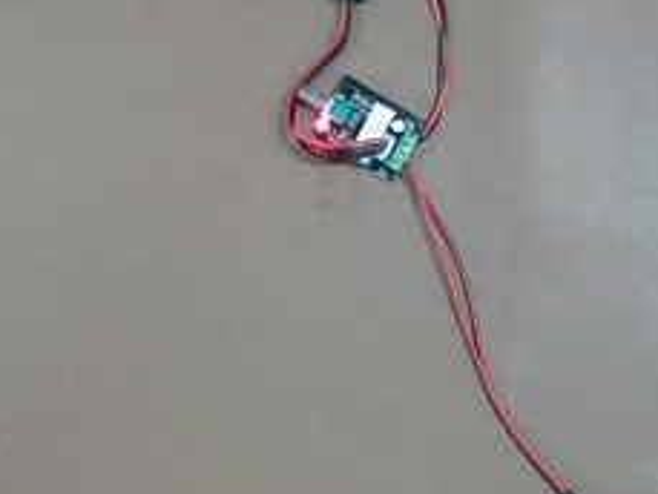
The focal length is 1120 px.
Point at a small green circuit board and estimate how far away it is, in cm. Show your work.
Location: (369, 119)
Opposite edges: (328, 105), (409, 153)
Apparent span = √((409 - 328)² + (153 - 105)²) = 94 px
True span ≈ 4.8 cm
Depth = focal length · true span / apparent span = 1120 · 4.8 / 94 = 57.2 cm
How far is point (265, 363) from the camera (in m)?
0.578
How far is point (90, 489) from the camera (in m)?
0.582
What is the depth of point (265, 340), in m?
0.577
